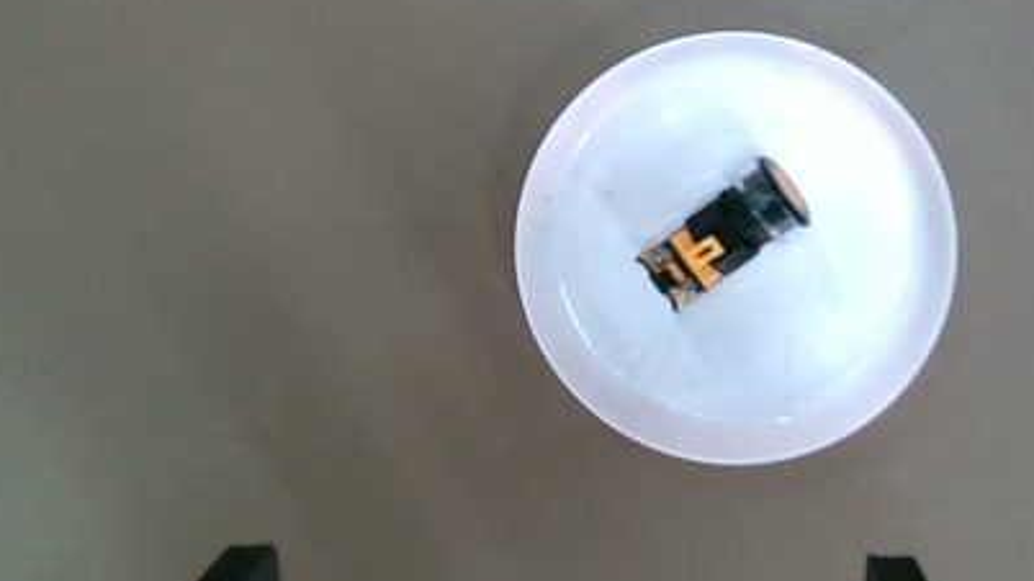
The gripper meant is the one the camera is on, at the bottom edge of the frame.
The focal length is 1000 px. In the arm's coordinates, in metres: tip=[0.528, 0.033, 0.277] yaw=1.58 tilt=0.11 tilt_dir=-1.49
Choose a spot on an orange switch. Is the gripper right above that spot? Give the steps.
Orange switch: pixel (724, 240)
Where the gripper would land: (677, 287)
Offset right in the picture ≈ 0.018 m
Offset up in the picture ≈ 0.020 m
Picture right, in the arm's axes = (cos(yaw), sin(yaw)) = (cos(1.58), sin(1.58)) = (-0.009, 1.000)
Picture up, in the arm's axes = (-sin(yaw), cos(yaw)) = (-1.000, -0.009)
Move = offset right * picture right + offset up * picture up = 0.018 * (-0.009, 1.000) + 0.020 * (-1.000, -0.009) = (-0.020, 0.018) m
New position = tip + move = (0.528, 0.033) + (-0.020, 0.018) = (0.508, 0.051) m
Length of the move = sqrt((-0.020)^2 + 0.018^2) = 0.027 m
Lined up (within 0.02 m)? 0.027 >= 0.02, so no
